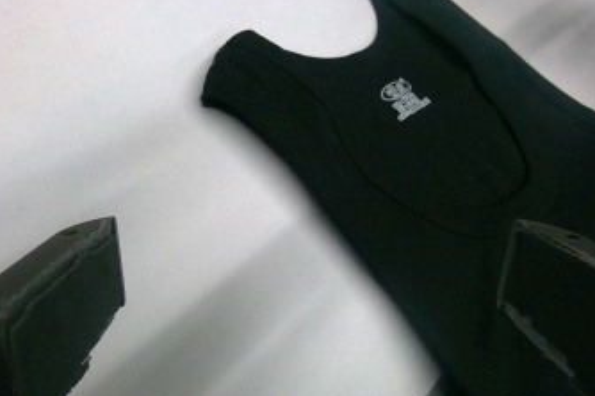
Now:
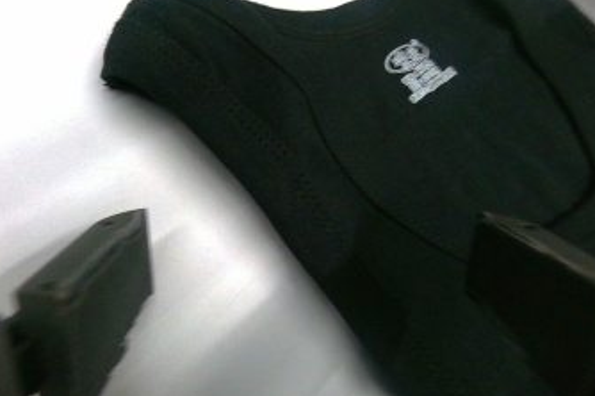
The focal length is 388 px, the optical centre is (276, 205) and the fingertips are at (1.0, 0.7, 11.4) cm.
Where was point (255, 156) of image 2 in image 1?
[300, 148]
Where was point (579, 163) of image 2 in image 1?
[518, 164]
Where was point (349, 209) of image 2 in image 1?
[357, 185]
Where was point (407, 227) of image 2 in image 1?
[395, 199]
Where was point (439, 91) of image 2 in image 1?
[418, 114]
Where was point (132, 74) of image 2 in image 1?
[224, 97]
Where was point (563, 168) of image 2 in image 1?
[505, 168]
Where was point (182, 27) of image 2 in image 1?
[253, 69]
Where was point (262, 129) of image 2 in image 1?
[304, 132]
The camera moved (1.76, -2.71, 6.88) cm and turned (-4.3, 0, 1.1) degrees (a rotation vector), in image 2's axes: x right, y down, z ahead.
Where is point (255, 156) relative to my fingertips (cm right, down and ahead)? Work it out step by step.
Same point in image 1: (300, 148)
Lens distortion: small
With the camera's turn undone = (300, 148) rotated by (4.3, 0, -1.1) degrees = (299, 117)
Shift in x = 299 − 255 = 44 px
Pixels from centre = 299 − 276 = 23 px
Depth = (focal length × move right − pixels from centre × move ahead) ÷ shift = (388 × 1.76 − 23 × 6.88) ÷ 44 = (682.88 − 158.24) ÷ 44 = 524.64 ÷ 44 = 11.9 cm
Right of the camera = (x − centre x) × depth ÷ focal length = (255 − 276) × 11.9 ÷ 388 = -0.6 cm
Down from the camera = (y − centre y) × depth ÷ focal length = (156 − 205) × 11.9 ÷ 388 = -1.5 cm
Offset = (right, down, depth) − fingertips = (-0.6, -1.5, 11.9) − (1.0, 0.7, 11.4) = (-1.6, -2.2, 0.5) cm
Between the fingers? no
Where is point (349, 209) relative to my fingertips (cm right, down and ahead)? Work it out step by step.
Same point in image 1: (357, 185)
Lens distortion: small
With the camera's turn undone = (357, 185) rotated by (4.3, 0, -1.1) degrees = (357, 154)
Shift in y = 154 − 209 = -55 px
Pixels from centre = 154 − 205 = -51 px
Depth = (focal length × move down − pixels from centre × move ahead) ÷ shift = (388 × (-2.71) − (-51) × 6.88) ÷ (-55) = (-1051.48 − (-350.88)) ÷ (-55) = -700.6 ÷ (-55) = 12.7 cm
Right of the camera = (x − centre x) × depth ÷ focal length = (349 − 276) × 12.7 ÷ 388 = 2.4 cm
Down from the camera = (y − centre y) × depth ÷ focal length = (209 − 205) × 12.7 ÷ 388 = 0.1 cm
Offset = (right, down, depth) − fingertips = (2.4, 0.1, 12.7) − (1.0, 0.7, 11.4) = (1.4, -0.6, 1.3) cm
Between the fingers? maybe
